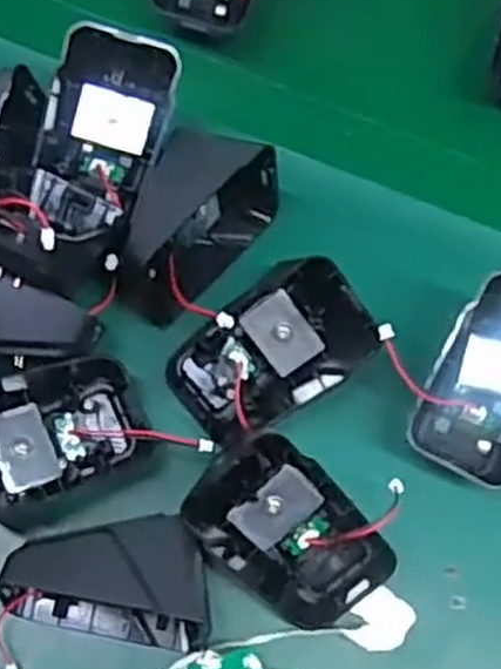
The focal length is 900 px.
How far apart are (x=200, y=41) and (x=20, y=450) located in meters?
0.194

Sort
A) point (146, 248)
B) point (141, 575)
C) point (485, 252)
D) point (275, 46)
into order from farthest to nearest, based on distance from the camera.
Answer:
point (275, 46), point (485, 252), point (146, 248), point (141, 575)

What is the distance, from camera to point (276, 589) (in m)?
0.301

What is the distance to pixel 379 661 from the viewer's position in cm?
30.7

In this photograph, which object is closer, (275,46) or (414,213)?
(414,213)

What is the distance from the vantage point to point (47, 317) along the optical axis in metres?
0.297

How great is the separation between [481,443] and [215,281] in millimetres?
115

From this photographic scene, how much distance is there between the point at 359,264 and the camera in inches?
14.06

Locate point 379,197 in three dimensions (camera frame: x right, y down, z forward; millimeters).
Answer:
(50, -53, 362)

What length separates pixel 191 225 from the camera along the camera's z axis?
0.341m

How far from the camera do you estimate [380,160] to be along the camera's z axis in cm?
40.1

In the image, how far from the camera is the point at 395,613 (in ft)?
1.022

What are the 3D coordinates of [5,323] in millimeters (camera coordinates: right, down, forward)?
(-83, -4, 299)

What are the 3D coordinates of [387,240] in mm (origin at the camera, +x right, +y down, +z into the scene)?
(53, -36, 360)

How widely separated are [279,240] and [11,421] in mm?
126

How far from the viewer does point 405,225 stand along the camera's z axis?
0.362m

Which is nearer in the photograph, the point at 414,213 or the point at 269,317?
the point at 269,317

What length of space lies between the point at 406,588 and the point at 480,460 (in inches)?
2.08

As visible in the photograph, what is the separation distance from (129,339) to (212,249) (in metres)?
0.048

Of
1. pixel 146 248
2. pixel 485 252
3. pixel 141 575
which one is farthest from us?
pixel 485 252

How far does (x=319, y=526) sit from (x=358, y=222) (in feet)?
0.401

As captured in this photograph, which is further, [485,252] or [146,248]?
[485,252]

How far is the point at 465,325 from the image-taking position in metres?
0.322
